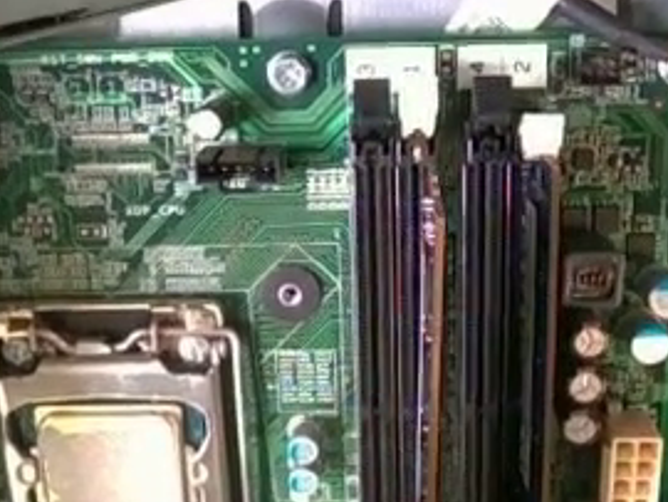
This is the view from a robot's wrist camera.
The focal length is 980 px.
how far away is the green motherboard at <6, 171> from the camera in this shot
190 mm

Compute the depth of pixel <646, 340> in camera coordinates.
187 mm

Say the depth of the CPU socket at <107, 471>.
203 mm

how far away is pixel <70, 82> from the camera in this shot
184 mm

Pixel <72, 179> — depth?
190 mm

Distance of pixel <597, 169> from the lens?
185 mm

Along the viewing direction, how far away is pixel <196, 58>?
182 mm

